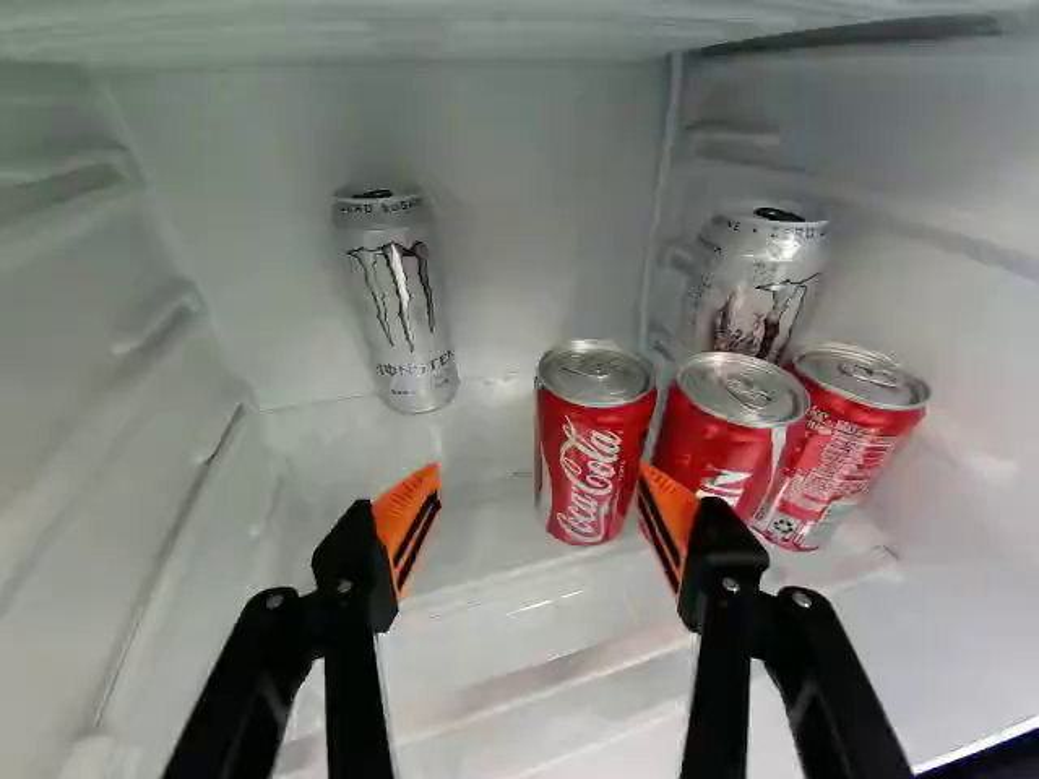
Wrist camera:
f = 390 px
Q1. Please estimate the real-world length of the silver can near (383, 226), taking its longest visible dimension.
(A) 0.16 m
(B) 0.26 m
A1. (A)

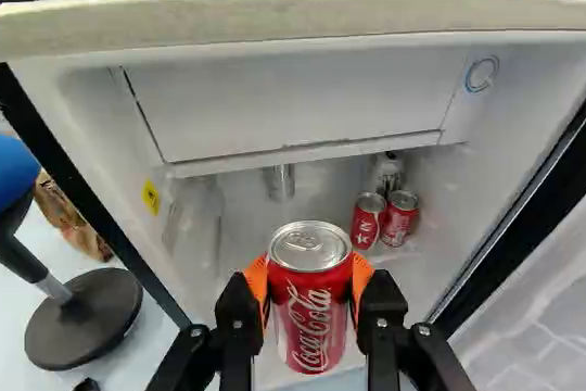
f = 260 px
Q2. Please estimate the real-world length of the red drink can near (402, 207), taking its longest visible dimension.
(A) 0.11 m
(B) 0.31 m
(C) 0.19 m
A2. (A)

